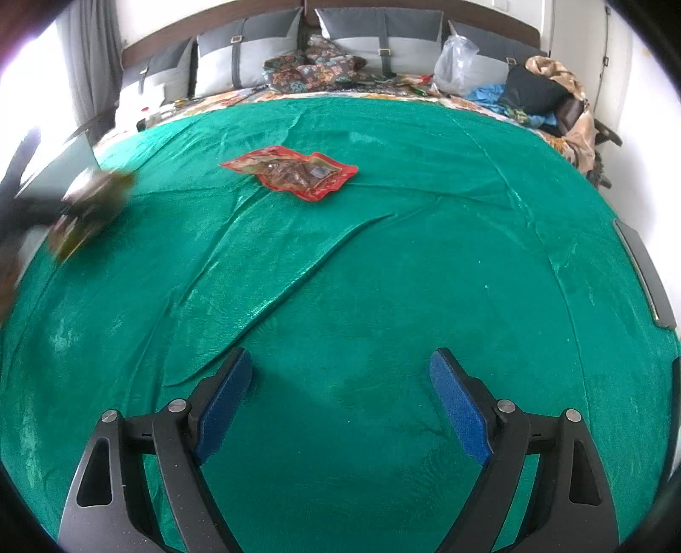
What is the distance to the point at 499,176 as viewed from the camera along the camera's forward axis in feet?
0.753

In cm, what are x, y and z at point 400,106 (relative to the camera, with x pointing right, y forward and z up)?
(11.2, 37.9, 30.8)

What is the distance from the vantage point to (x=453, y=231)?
173 millimetres

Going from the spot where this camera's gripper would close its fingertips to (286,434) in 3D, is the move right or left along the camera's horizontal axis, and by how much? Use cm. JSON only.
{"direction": "left", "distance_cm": 2.3}

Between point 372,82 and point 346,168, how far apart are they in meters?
0.792

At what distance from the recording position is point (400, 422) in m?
0.101

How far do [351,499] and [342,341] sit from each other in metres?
0.075

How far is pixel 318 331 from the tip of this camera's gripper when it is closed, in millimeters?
16

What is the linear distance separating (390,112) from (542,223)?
0.958 feet

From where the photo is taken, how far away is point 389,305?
0.451 feet

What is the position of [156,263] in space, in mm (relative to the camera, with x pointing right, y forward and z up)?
(-134, 162, 14)

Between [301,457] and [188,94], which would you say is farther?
[188,94]

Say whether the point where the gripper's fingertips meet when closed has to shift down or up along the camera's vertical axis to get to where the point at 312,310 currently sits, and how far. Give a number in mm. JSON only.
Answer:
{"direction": "up", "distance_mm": 21}

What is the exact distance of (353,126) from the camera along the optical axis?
0.301 metres

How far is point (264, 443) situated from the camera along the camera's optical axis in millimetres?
95

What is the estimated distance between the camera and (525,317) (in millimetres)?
128

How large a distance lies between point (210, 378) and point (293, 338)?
0.049m

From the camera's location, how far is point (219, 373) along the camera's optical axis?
90 millimetres

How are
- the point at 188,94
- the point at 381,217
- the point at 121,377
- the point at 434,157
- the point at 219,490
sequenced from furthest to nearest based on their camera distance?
the point at 188,94
the point at 434,157
the point at 381,217
the point at 121,377
the point at 219,490

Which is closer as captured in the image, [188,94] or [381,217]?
[381,217]

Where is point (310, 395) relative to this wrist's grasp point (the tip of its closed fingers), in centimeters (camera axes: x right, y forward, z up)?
(-1.3, -2.0, -1.4)

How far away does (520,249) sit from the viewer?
0.531ft

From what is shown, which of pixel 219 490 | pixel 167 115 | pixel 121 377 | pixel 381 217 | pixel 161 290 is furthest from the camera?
pixel 167 115

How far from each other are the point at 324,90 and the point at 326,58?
300 mm

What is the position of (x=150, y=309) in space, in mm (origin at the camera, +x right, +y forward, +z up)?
(-119, 137, -18)

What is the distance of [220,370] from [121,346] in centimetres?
9.4

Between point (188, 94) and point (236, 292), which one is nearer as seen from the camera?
point (236, 292)
